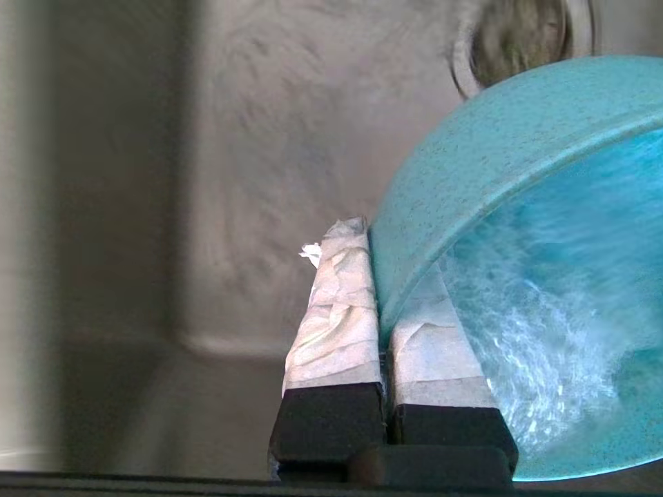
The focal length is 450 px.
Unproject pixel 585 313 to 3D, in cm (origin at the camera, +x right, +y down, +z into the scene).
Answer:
(10.2, 2.6, 18.0)

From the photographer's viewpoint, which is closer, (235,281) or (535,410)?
(535,410)

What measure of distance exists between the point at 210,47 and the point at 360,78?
11.2cm

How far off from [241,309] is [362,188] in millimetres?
141

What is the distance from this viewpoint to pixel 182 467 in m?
0.28

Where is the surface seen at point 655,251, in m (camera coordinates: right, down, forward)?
(0.121, 0.001, 0.167)

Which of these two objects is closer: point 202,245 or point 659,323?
point 659,323

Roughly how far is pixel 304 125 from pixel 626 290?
0.806ft

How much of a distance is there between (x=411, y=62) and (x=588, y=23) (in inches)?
5.66

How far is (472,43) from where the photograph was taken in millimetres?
346

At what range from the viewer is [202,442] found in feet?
0.97

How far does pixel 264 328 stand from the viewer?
376mm

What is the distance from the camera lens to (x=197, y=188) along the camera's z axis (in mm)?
345

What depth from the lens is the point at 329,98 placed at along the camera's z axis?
344mm

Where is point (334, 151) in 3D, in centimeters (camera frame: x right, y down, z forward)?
(0.3, -7.6, 35.3)

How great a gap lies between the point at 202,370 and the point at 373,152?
219 millimetres

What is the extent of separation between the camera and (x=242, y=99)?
0.34m

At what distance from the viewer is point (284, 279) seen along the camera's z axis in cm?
36.9

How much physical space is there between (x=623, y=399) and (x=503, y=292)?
0.198 feet

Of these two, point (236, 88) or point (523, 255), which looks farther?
point (236, 88)

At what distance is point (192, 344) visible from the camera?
14.35 inches
